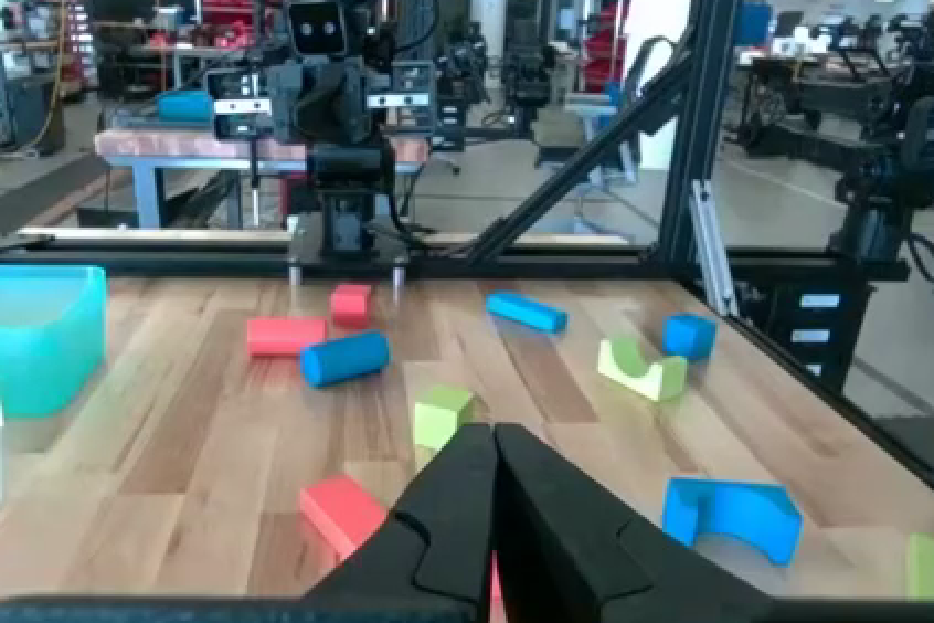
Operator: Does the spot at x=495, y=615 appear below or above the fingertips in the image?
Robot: Below
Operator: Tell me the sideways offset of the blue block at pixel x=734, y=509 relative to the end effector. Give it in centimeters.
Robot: Right 14.6 cm
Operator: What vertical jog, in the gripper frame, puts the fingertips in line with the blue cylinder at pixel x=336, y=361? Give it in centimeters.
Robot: Down 13.8 cm
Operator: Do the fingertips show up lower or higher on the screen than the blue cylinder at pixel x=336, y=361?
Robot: Lower
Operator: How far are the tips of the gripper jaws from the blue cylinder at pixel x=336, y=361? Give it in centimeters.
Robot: 41.6 cm
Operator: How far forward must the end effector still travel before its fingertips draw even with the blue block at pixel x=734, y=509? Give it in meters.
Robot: 0.227 m
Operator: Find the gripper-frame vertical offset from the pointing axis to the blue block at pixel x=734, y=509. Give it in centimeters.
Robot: Down 15.9 cm
